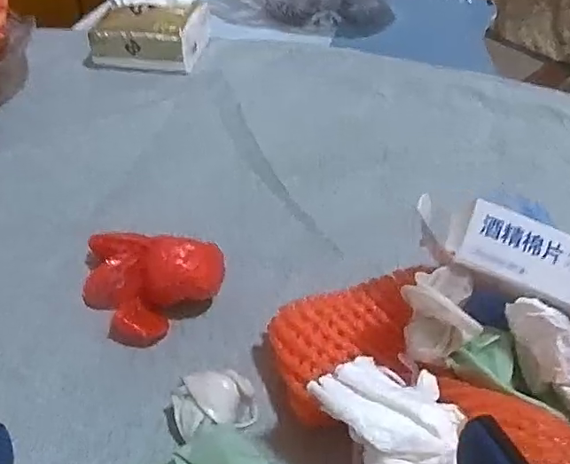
Quick check: how far is point 500,36 from point 389,29 (centimetres)? Leave out the unit.
177.7

From the camera's point of view, is point 403,69 or point 0,135 farther away?
point 403,69

I'd like the distance from the camera to point 261,229. In centimetres, please. Leave out the unit.
39.2

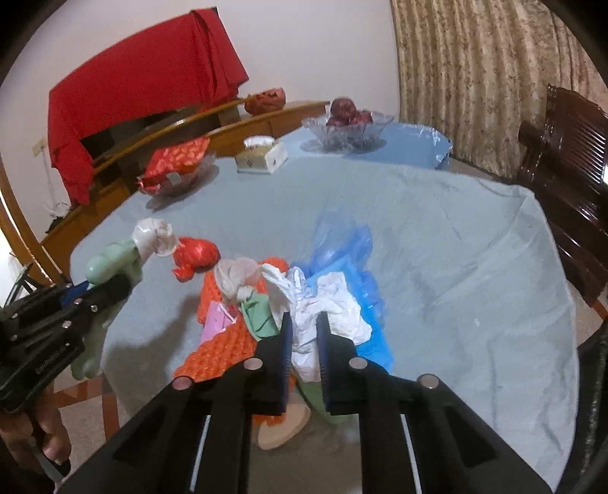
Quick check: how far is point 437,255 from point 188,264 (centimetres)? Leave out the unit.
34.9

From the camera's point of view, is point 355,100 or point 437,255 farther away?
point 355,100

I'd like the distance from the camera to point 345,177. In centimetres, please. Leave out the unit.
45.6

